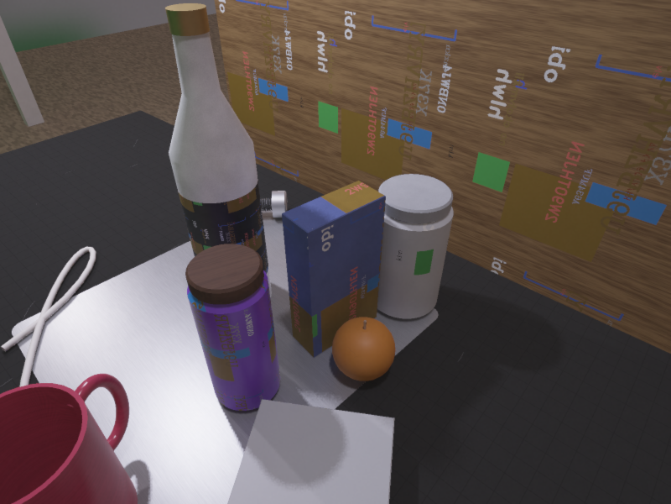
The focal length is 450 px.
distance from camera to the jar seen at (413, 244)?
Roughly 42.8 centimetres.
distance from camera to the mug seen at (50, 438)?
Roughly 33.2 centimetres.
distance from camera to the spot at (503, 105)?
Roughly 70.1 centimetres.
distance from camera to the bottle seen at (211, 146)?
Roughly 38.1 centimetres.
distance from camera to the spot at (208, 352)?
Roughly 36.4 centimetres.
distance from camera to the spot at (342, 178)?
Roughly 102.2 centimetres.
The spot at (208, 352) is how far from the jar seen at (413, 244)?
Estimated: 20.8 centimetres.
